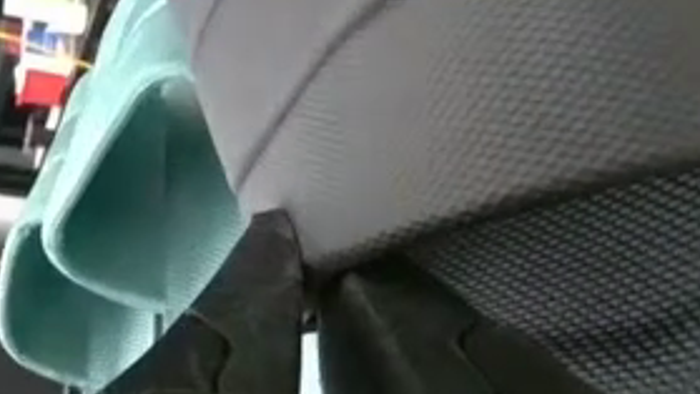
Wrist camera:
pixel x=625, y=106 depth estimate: 90 mm
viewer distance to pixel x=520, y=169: 91 mm
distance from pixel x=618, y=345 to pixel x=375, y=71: 45 mm
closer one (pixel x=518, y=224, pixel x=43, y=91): Pixel x=518, y=224
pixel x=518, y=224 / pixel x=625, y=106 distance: 20 mm
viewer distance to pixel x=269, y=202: 117 mm
